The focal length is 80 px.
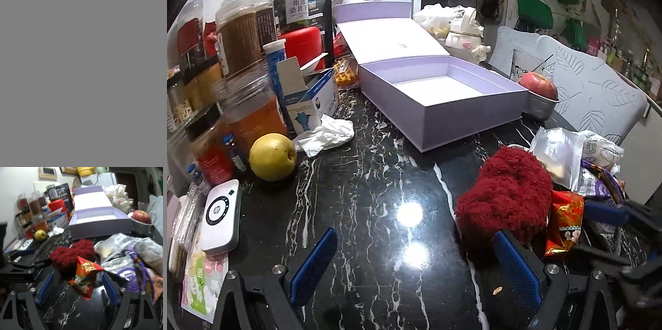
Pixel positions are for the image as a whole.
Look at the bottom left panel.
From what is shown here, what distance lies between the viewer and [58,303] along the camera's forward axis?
0.387 feet

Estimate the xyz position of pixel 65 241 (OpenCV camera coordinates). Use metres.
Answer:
(-0.059, -0.025, 0.281)

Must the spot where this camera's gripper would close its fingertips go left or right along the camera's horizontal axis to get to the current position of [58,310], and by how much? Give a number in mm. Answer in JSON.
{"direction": "left", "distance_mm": 38}

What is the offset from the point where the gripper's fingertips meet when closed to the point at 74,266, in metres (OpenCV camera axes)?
(-0.010, -0.008, 0.019)

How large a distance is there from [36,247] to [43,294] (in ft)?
0.947

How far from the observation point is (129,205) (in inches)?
13.22

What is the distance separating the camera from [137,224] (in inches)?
7.76

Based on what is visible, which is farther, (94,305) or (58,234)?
(58,234)

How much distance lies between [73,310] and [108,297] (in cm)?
6.6

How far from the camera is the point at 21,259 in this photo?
260 millimetres

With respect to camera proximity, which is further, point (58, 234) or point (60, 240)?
point (58, 234)

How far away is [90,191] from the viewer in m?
0.473

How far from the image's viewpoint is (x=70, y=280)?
14.6 cm

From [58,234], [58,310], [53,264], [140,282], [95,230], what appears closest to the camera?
[140,282]

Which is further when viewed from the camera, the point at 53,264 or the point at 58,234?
the point at 58,234

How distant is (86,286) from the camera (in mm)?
119

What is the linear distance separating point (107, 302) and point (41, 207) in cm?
46.4

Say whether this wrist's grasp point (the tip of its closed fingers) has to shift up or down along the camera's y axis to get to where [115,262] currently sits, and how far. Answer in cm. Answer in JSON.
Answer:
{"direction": "up", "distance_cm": 2.0}

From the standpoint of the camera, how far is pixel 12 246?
0.307m

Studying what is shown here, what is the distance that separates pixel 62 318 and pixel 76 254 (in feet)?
0.423

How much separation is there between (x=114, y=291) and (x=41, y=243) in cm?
33.5

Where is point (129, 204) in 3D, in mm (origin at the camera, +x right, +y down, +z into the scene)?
(277, -257, 328)

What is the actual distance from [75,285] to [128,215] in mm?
419

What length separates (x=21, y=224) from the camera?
0.358m

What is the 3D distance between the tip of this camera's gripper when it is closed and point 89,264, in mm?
26

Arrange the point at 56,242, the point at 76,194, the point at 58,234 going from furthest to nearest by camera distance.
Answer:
the point at 76,194
the point at 58,234
the point at 56,242

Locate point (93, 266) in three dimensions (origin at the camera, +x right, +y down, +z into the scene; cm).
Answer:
(2.0, 2.8, 11.7)
